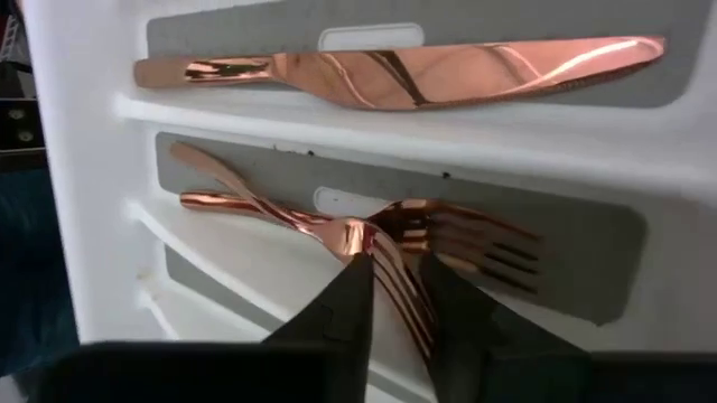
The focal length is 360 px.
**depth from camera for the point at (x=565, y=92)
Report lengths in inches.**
3.8 in

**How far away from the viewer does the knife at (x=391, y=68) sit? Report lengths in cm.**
11.8 cm

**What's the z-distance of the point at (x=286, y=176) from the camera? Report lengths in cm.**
15.8 cm

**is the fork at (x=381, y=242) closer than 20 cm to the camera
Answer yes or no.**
yes

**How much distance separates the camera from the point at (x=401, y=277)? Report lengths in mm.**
109 mm

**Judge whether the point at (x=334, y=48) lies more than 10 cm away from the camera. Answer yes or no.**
yes

